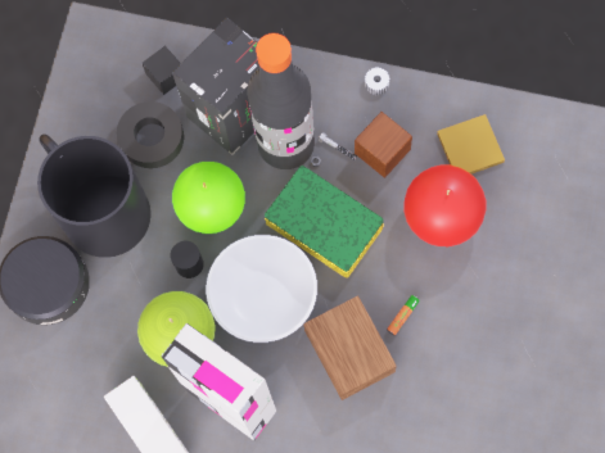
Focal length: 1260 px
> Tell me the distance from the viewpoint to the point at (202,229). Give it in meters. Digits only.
1.26
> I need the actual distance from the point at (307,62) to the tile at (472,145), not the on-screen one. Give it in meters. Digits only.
0.20
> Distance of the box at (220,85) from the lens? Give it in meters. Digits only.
1.22
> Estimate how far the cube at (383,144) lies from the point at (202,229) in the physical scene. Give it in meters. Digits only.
0.20
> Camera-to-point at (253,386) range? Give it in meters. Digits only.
1.07
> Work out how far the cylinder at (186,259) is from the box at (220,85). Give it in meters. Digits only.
0.18
